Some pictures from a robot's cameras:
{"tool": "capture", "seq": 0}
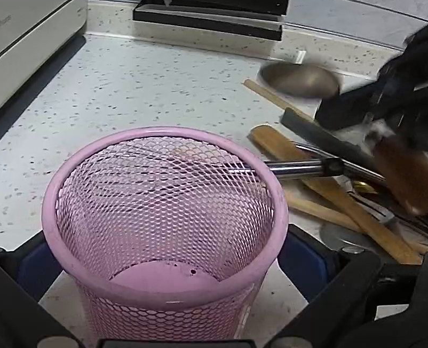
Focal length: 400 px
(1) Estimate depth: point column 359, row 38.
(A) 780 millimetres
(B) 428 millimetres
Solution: (B) 428 millimetres
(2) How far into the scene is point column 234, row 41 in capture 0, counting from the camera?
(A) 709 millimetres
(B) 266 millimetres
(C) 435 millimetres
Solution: (C) 435 millimetres
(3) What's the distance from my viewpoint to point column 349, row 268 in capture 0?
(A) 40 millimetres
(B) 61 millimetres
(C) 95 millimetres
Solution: (C) 95 millimetres
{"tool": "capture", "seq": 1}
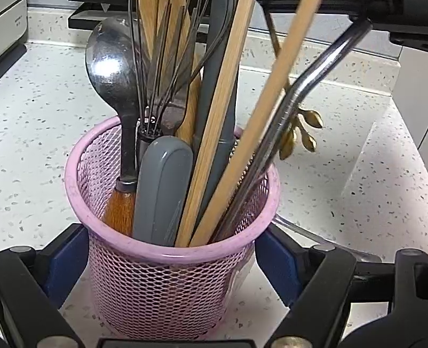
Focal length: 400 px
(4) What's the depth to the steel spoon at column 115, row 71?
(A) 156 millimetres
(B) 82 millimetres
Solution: (A) 156 millimetres
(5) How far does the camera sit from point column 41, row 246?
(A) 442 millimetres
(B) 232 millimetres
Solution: (B) 232 millimetres
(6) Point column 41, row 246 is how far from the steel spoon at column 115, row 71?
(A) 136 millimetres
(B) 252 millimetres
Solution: (A) 136 millimetres
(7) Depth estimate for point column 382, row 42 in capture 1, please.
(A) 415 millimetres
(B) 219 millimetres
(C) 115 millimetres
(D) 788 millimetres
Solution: (A) 415 millimetres
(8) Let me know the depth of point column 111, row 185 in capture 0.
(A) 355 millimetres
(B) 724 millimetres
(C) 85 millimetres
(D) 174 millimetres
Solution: (D) 174 millimetres
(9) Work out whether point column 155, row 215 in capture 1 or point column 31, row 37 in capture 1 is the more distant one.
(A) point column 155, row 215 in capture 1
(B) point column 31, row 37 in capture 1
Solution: (B) point column 31, row 37 in capture 1
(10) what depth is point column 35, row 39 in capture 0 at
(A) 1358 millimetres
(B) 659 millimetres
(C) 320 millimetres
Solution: (C) 320 millimetres
